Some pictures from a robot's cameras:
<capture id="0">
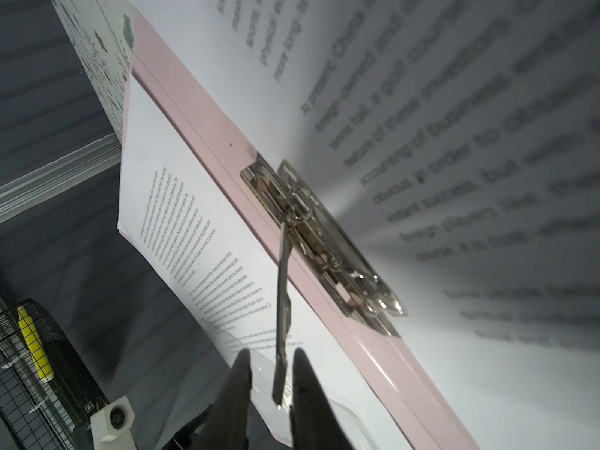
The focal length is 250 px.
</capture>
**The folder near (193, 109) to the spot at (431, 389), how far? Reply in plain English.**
My estimate is 16.8 cm.

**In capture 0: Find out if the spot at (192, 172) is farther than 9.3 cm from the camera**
Yes

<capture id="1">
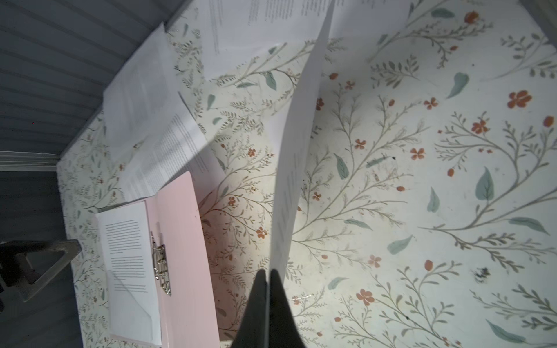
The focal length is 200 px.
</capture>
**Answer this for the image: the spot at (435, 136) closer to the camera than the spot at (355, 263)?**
Yes

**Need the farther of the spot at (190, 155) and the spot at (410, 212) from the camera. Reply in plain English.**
It would be the spot at (190, 155).

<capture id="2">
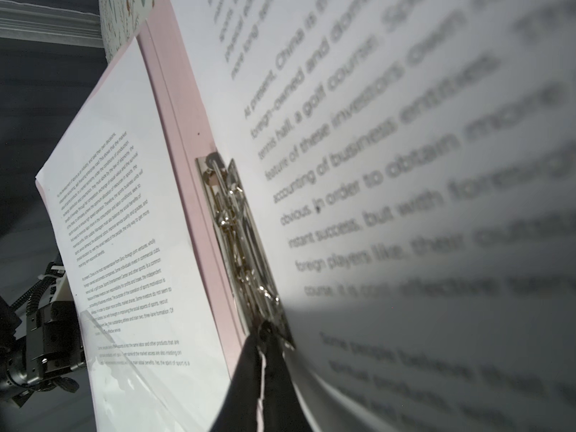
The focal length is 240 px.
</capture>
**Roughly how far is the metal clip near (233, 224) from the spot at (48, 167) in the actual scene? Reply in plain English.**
The distance is about 22.4 cm.

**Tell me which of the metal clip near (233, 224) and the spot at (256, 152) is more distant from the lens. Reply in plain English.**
The metal clip near (233, 224) sits farther back.

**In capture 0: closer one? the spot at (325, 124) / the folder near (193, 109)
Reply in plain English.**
The nearer one is the spot at (325, 124).

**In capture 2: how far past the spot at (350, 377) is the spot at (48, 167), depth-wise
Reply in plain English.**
Looks like 13.2 cm.

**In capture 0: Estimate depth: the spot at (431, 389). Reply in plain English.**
11.8 cm from the camera.

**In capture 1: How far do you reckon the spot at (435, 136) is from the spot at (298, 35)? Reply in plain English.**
22.4 cm or so.

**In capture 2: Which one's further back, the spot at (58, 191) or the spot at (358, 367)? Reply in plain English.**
the spot at (58, 191)

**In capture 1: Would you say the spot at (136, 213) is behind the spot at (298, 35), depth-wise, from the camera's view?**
Yes

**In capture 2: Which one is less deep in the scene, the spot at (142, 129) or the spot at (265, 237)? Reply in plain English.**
That's the spot at (265, 237).

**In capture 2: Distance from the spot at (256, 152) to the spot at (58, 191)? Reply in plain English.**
Somewhere around 23.0 cm.

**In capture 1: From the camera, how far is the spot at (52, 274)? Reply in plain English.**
I'd say 22.3 cm.

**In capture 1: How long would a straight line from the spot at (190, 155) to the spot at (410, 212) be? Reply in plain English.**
Close to 37.7 cm.

